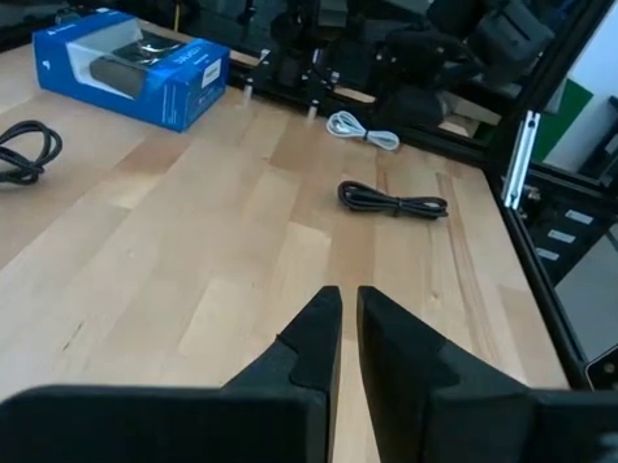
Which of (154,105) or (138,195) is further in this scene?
(154,105)

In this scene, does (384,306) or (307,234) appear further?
(307,234)

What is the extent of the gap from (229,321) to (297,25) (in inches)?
18.84

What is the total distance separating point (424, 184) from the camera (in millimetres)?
608

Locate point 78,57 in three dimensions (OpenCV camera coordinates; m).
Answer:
(-0.270, -0.203, 0.489)

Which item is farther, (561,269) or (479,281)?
(561,269)

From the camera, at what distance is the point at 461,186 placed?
2.091ft

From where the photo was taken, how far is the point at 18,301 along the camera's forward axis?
0.931 ft

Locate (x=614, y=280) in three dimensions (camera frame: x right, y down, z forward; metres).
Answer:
(1.731, 0.277, 2.371)

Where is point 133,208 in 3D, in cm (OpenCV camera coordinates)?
(-16.3, -2.1, 38.9)

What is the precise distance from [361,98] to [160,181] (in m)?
0.444

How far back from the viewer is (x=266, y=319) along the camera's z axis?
33.3 cm

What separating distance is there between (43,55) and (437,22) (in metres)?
0.464

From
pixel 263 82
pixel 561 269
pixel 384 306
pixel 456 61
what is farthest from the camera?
pixel 561 269

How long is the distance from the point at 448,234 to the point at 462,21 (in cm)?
24.5

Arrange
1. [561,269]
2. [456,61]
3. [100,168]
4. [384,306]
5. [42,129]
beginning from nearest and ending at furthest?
[384,306], [42,129], [100,168], [456,61], [561,269]

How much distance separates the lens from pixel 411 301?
40.0cm

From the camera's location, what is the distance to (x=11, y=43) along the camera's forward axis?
56.7 cm

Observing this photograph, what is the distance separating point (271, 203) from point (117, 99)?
0.235m

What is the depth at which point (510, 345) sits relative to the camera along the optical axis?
39.1 cm

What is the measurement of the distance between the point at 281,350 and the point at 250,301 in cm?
27.8

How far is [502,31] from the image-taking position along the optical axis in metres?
0.456

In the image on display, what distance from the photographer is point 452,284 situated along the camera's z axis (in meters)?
0.439
